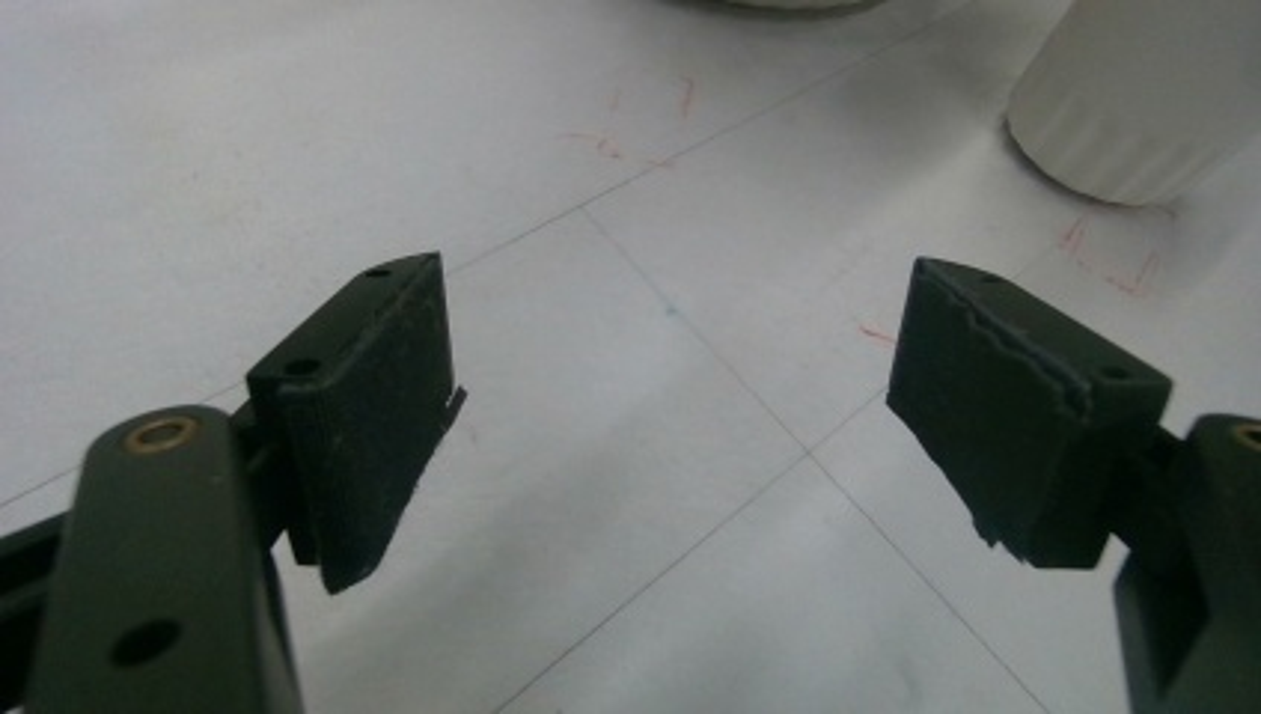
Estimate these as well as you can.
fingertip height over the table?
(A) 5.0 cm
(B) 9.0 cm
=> (A) 5.0 cm
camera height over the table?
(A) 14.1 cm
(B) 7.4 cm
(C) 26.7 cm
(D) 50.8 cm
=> (A) 14.1 cm
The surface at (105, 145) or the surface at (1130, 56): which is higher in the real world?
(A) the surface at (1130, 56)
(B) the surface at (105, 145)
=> (A) the surface at (1130, 56)
